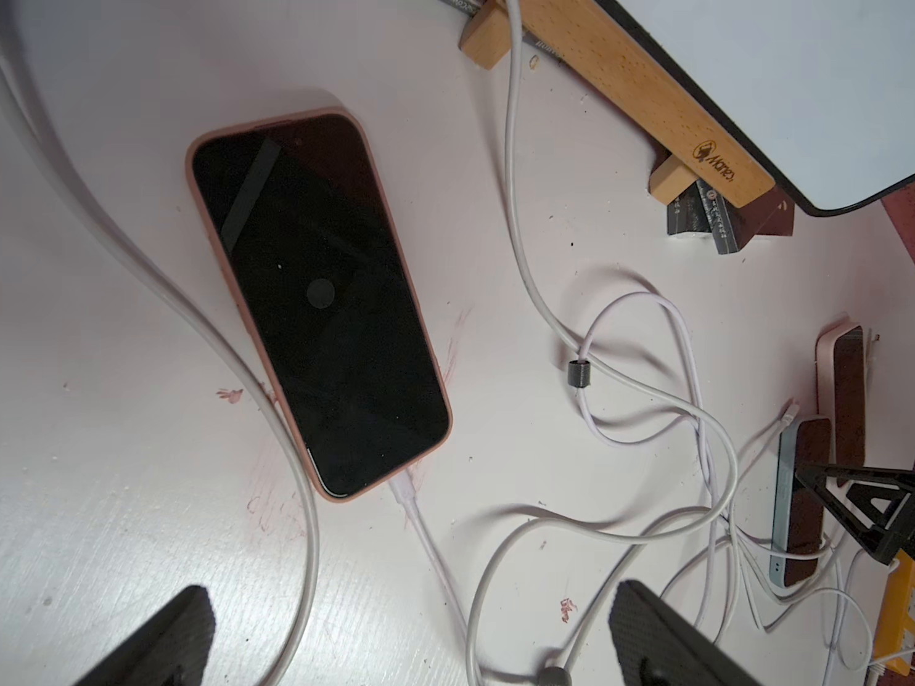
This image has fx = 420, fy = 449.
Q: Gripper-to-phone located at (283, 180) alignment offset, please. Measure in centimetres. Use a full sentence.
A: Before approaching the phone located at (283, 180), the arm must first move 5.2 centimetres to the left and 7.5 centimetres up.
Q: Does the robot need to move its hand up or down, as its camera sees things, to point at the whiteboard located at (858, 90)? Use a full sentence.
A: Per the wrist feed, pointing the jaws at the whiteboard needs a move up.
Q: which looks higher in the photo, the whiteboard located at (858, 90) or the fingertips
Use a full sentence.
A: The whiteboard located at (858, 90) is higher in the photo.
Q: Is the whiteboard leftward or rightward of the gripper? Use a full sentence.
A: To bring the tool in line with the whiteboard, nudge it right.
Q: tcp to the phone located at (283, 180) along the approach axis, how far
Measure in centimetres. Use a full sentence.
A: The phone located at (283, 180) lies ahead of the gripper tips, along the gripper axis, by 12.0 centimetres.
